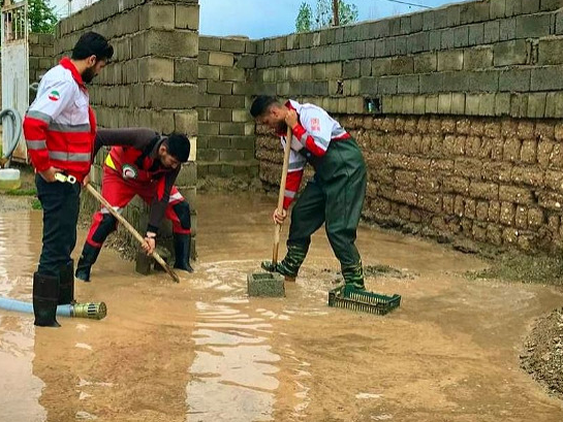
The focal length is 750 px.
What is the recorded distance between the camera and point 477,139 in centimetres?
807

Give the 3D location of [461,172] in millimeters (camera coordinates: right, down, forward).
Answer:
(1977, -421, 8289)

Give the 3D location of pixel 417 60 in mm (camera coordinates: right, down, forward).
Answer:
(1607, -1780, 8847)

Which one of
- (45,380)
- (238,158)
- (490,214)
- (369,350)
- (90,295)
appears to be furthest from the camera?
(238,158)

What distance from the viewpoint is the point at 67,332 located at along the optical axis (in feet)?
15.1

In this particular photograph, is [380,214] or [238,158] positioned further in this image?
[238,158]

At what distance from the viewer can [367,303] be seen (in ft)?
17.8

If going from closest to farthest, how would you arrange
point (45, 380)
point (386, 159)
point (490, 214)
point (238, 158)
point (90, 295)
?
point (45, 380) → point (90, 295) → point (490, 214) → point (386, 159) → point (238, 158)

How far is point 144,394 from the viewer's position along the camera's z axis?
146 inches

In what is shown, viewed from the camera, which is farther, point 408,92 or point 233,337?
point 408,92

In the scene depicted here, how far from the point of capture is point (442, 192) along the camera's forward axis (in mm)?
8614

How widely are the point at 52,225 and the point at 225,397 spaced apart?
5.41 feet

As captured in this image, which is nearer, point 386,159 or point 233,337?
point 233,337

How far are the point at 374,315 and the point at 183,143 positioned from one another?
1.91 m

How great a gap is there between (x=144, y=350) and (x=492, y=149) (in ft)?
15.8

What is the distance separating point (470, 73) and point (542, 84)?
104cm

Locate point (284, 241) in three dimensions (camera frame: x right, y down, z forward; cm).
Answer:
(3, 35, 851)

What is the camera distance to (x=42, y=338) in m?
4.45

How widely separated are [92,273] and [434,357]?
312 cm

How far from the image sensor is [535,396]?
13.2ft

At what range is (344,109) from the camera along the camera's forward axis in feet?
33.9

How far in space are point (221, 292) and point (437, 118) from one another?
395 cm

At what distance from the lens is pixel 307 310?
5.50 meters
